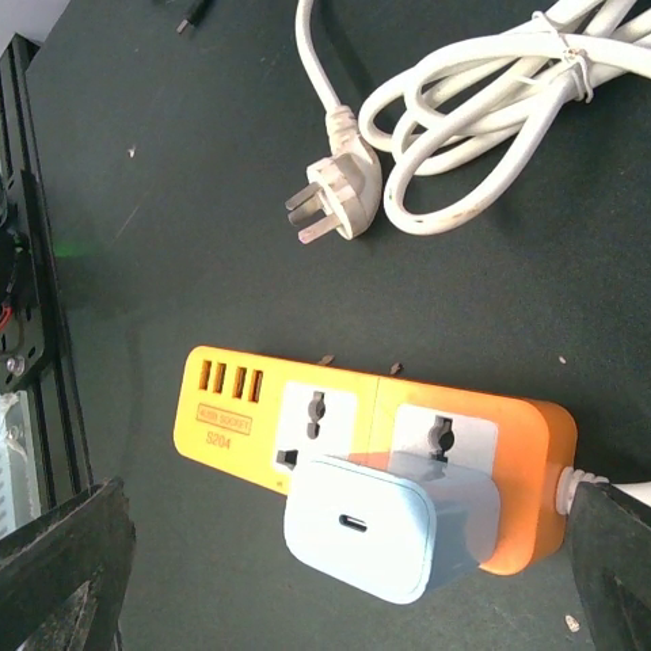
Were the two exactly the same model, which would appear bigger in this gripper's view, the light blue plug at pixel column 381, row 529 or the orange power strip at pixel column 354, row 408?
the light blue plug
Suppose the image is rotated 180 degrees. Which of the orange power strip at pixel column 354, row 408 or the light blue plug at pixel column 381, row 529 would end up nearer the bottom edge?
the orange power strip
